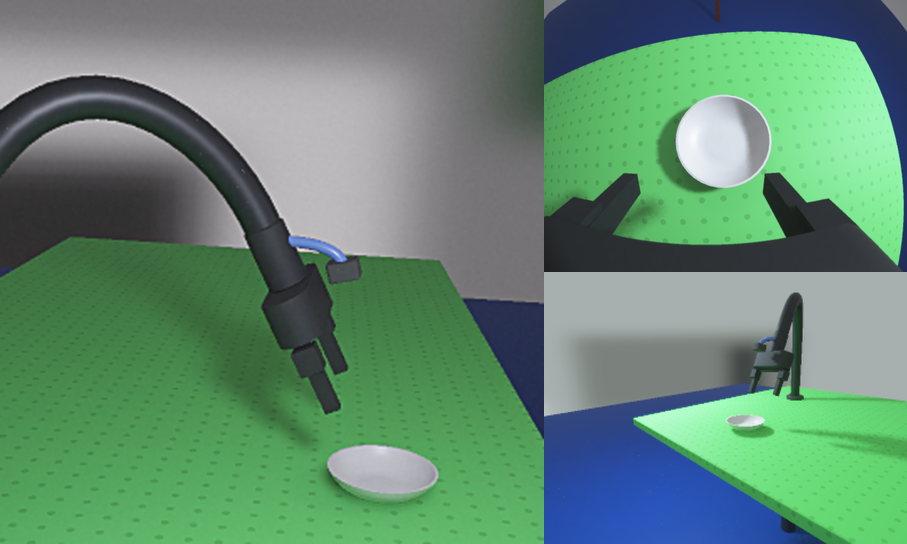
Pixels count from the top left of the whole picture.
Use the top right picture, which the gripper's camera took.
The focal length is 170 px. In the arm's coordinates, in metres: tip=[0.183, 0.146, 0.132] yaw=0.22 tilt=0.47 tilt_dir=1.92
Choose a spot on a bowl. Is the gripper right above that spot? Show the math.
Bowl: at (723, 141)
Spot straight below the gripper: (709, 184)
Gap right in the picture ~ 0.021 m
Gap up in the picture ~ 0.065 m
Picture right, in the arm's axes = (cos(yaw), sin(yaw)) = (cos(0.22), sin(0.22)) = (0.976, 0.218)
Picture up, in the arm's axes = (-sin(yaw), cos(yaw)) = (-0.218, 0.976)
Move = gap right * picture right + gap up * picture up = 0.021 * (0.976, 0.218) + 0.065 * (-0.218, 0.976) = (0.006, 0.068) m
Target = tip + move = (0.183, 0.146) + (0.006, 0.068) = (0.189, 0.214) m
Distance to move = sqrt(0.006**2 + 0.068**2) = 0.068 m
Lined up (within 0.02 m)? 0.068 >= 0.02, so no
